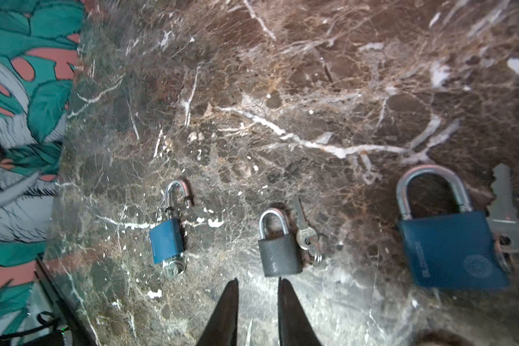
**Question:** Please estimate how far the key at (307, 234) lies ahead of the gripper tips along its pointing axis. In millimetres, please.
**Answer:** The key at (307, 234) is 56 millimetres ahead.

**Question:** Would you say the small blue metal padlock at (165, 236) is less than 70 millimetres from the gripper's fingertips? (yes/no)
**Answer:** No.

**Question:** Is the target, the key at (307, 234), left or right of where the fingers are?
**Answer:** Looks like right.

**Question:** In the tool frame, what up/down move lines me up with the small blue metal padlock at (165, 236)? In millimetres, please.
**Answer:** Move the gripper 68 millimetres down.

